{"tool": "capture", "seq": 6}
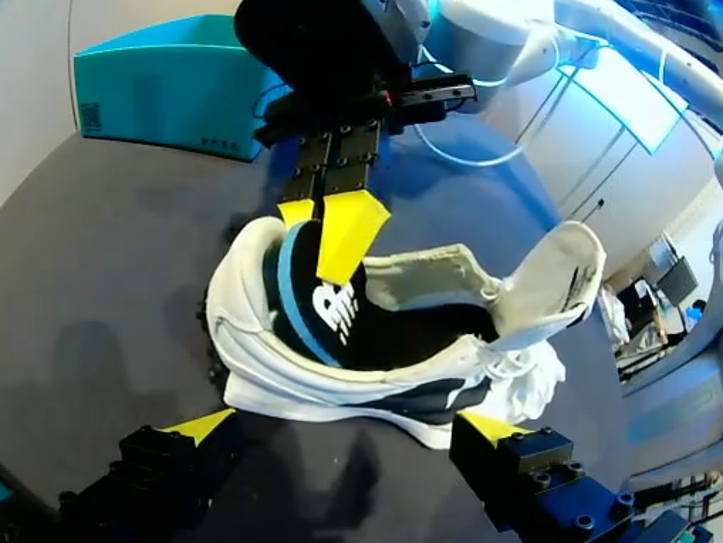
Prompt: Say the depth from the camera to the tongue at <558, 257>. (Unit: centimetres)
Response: 13.0 cm

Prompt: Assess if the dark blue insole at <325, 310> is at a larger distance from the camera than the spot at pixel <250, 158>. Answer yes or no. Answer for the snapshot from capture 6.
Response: No

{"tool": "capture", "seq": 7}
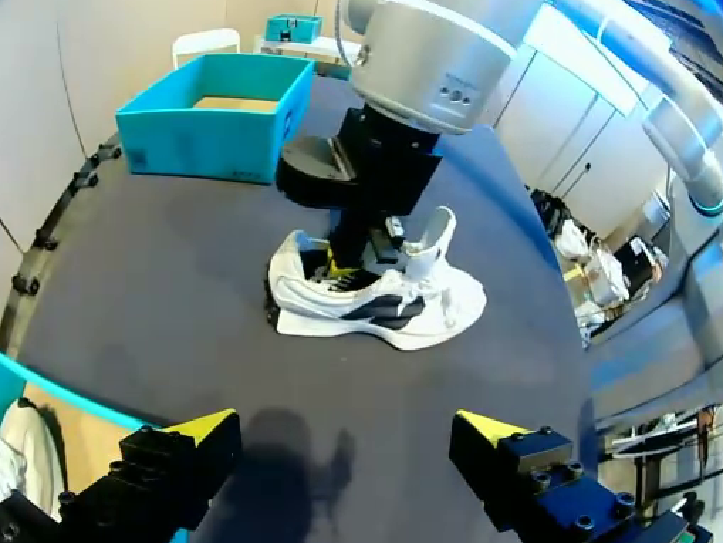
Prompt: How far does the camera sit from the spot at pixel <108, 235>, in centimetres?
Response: 35.3 cm

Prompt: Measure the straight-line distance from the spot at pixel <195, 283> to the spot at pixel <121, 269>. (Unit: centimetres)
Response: 12.8 cm

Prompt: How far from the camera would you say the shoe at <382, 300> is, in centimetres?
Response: 31.2 cm

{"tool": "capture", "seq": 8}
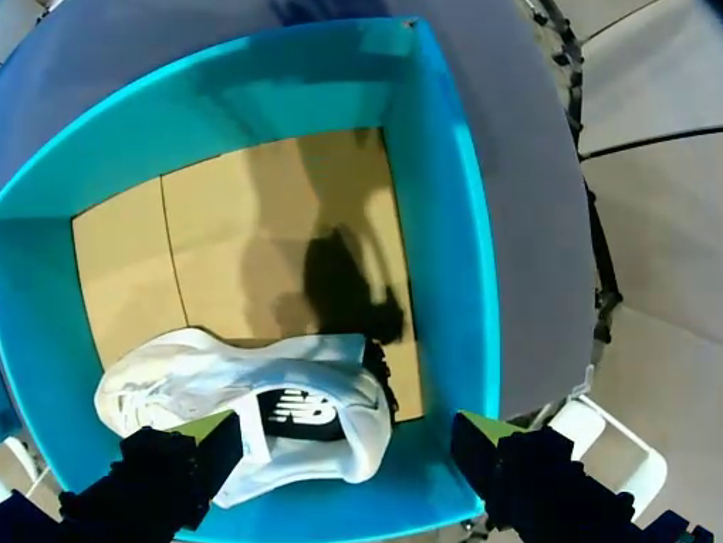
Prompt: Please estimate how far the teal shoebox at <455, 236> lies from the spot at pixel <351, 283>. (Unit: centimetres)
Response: 12.5 cm

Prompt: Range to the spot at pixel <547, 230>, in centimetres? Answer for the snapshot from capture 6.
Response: 52.4 cm

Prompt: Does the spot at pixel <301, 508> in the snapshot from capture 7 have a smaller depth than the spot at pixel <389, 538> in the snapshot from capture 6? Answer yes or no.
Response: No

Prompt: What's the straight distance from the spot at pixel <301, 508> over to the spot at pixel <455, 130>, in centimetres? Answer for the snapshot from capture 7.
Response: 36.4 cm

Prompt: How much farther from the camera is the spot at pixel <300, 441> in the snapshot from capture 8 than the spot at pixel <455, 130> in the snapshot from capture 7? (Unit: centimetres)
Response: 3.2 cm

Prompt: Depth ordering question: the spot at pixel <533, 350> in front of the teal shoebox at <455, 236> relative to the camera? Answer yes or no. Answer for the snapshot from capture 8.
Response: No

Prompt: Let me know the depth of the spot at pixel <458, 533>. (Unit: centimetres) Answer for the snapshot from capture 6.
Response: 15.8 cm

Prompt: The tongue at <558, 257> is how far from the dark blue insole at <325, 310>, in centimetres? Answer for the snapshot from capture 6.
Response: 11.8 cm

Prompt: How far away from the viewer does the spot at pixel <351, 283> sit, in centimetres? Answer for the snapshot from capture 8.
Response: 25.7 cm

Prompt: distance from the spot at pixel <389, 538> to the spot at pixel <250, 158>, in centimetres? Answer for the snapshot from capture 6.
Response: 39.5 cm

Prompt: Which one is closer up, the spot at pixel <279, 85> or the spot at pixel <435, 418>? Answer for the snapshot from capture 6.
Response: The spot at pixel <435, 418>

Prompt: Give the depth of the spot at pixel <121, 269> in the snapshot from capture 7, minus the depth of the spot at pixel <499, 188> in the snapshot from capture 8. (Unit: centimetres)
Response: 6.2 cm

